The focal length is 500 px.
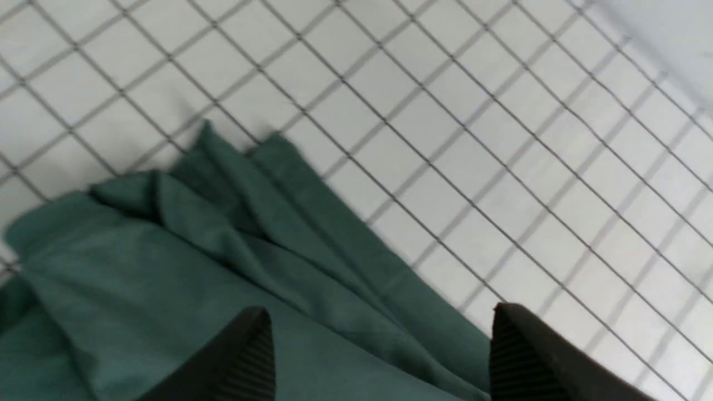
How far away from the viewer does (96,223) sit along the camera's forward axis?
27.4 cm

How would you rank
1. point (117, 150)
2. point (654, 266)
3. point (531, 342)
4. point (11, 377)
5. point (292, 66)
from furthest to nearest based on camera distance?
point (654, 266)
point (292, 66)
point (117, 150)
point (11, 377)
point (531, 342)

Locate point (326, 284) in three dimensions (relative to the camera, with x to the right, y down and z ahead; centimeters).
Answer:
(-2.5, 4.7, 31.5)

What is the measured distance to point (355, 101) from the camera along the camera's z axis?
0.373 meters

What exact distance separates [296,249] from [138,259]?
90 millimetres

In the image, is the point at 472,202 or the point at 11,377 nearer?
the point at 11,377

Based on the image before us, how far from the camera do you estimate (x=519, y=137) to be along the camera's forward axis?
1.299 ft

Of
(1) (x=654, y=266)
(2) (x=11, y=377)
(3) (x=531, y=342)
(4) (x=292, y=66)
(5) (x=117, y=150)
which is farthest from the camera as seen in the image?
(1) (x=654, y=266)

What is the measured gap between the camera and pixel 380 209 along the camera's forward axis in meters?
0.359

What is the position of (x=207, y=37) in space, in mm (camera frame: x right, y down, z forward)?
(-113, -122, 359)

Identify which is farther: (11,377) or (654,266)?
(654,266)

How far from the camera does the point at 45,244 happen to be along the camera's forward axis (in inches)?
10.18

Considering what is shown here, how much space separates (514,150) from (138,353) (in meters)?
0.293

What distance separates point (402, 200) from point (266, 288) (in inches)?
4.74

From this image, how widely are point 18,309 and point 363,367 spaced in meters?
0.195

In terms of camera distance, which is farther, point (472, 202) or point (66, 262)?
point (472, 202)

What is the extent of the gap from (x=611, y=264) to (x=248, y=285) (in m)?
0.276

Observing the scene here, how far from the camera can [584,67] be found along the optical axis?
0.425m

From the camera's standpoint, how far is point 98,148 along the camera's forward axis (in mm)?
327

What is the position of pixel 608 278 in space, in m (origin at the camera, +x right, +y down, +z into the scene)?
(0.185, 0.053, 0.389)

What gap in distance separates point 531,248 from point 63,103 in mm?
338

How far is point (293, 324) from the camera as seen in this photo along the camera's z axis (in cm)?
29.2

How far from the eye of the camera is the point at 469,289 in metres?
0.361
